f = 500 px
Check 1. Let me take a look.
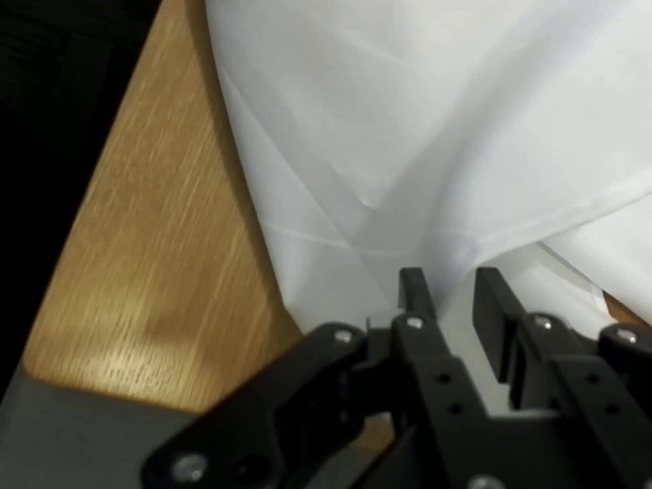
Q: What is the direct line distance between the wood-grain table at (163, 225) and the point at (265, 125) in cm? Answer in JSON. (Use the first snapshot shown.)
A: {"estimate_cm": 7.6}
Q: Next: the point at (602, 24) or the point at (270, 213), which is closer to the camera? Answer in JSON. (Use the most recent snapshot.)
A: {"estimate": "point at (602, 24)"}
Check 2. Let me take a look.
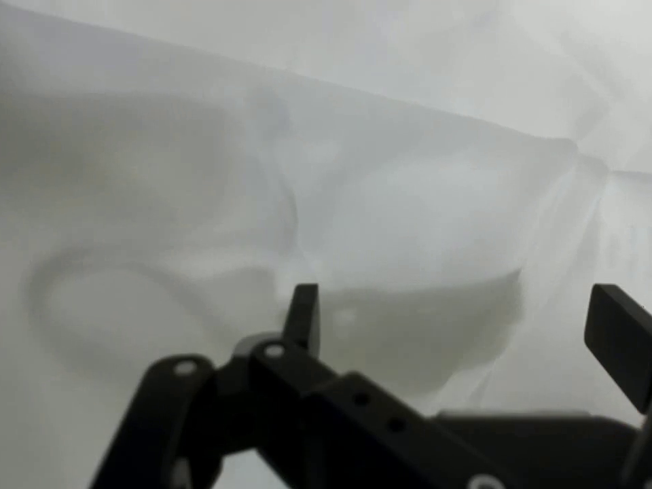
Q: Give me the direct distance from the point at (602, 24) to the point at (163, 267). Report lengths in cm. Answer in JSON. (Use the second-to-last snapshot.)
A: {"estimate_cm": 22.3}
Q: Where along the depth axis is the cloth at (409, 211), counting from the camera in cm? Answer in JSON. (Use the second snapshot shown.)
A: {"estimate_cm": 22.4}
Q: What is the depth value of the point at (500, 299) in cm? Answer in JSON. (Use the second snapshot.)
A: {"estimate_cm": 21.9}
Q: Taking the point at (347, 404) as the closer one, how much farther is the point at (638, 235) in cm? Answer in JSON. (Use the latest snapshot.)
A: {"estimate_cm": 12.1}
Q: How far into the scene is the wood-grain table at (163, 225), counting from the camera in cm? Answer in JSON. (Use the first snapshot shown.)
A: {"estimate_cm": 27.0}
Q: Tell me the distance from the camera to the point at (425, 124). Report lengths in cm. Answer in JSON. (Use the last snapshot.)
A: {"estimate_cm": 23.1}
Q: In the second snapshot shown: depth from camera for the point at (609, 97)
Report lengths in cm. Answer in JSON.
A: {"estimate_cm": 23.4}
